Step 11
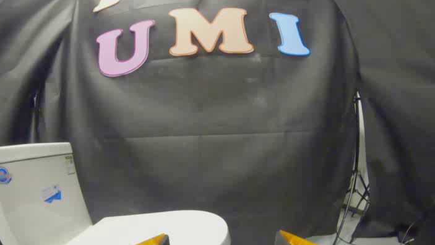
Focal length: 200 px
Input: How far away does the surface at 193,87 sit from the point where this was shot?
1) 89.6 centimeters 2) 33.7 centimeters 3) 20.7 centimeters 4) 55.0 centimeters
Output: 1
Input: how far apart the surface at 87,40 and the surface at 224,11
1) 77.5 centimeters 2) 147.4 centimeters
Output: 1
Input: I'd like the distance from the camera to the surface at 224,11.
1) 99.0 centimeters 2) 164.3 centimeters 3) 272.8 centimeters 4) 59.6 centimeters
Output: 1
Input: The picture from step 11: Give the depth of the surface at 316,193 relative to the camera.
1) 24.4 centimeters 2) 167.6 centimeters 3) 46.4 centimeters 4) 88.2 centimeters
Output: 4
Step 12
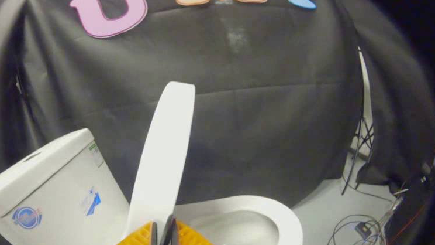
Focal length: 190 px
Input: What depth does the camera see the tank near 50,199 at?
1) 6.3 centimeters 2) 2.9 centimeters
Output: 1
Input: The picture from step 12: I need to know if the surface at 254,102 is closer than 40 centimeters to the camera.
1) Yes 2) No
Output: 1
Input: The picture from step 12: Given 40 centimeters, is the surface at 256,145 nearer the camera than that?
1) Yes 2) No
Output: 1
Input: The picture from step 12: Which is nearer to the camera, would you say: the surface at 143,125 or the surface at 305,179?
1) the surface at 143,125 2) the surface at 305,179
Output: 1
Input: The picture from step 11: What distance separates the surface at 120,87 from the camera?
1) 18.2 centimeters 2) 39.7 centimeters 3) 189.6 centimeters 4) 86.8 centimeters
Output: 4
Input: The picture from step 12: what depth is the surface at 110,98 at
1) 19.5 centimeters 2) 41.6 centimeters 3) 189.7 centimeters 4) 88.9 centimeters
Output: 1
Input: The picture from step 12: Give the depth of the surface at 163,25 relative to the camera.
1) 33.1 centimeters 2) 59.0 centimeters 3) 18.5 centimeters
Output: 3
